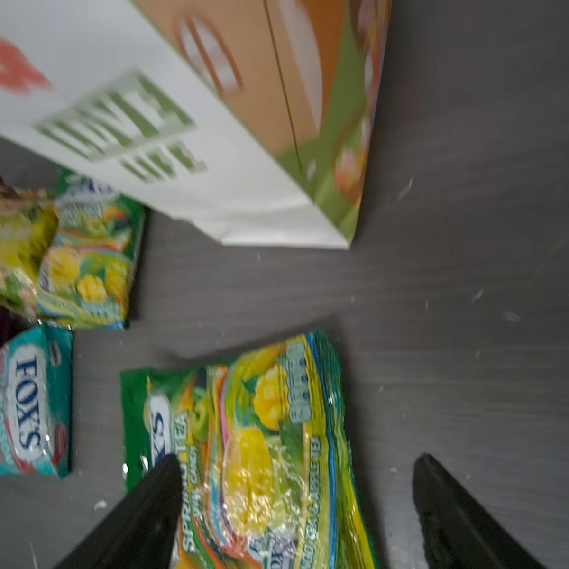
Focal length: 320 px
1. Which way does the snack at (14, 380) travel if it's shoved outward, away from the photo's middle, right or left?
left
2. After rotating the image 180 degrees, is the snack on the right or left of the green packet at (245, 416)?
right
3. A time-of-flight sensor at the camera times light round trips. Which gives the longer round trip: the green packet at (245, 416) or the snack?
the snack
